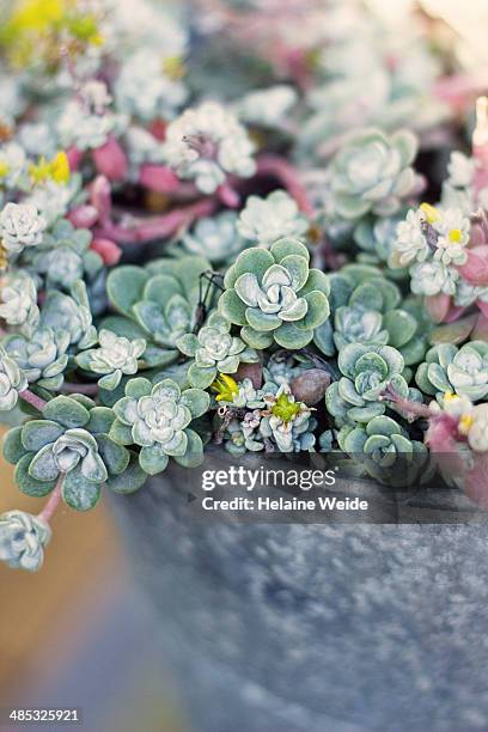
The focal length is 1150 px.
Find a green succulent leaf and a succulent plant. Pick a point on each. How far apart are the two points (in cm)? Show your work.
Green succulent leaf: pixel (126, 287), depth ≈ 33.0 cm
Succulent plant: pixel (373, 315), depth ≈ 31.6 cm
Gap in the image plane ≈ 7.0 cm
Depth gap = 33.0 − 31.6 = 1.4 cm
Total distance = √(gap in the image plane² + depth gap²) = √(7.0² + 1.4²) = 7.1 cm
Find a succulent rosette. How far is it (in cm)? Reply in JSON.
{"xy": [157, 304], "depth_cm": 32.6}
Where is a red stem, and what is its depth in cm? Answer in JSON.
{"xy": [156, 224], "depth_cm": 35.5}
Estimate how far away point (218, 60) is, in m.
0.423
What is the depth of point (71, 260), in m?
0.331
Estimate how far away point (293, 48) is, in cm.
42.4
